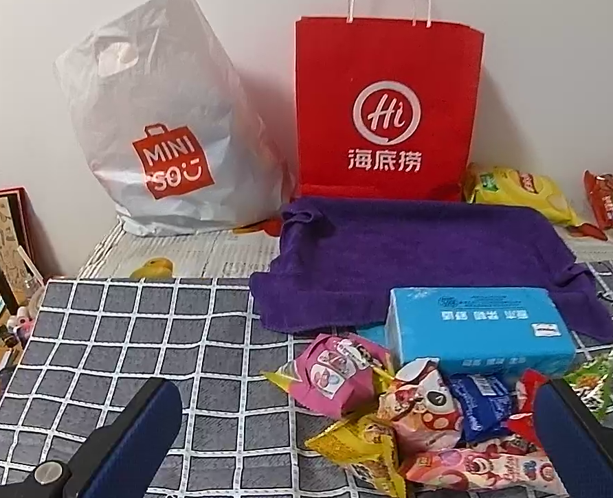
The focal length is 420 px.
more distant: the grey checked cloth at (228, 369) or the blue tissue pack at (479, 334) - The grey checked cloth
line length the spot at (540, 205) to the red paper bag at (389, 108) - 272 millimetres
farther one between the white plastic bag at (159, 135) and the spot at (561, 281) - The white plastic bag at (159, 135)
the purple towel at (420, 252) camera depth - 509 millimetres
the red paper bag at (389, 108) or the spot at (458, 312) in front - The spot at (458, 312)
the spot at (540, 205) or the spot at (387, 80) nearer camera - The spot at (387, 80)
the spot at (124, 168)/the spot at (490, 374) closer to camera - The spot at (490, 374)
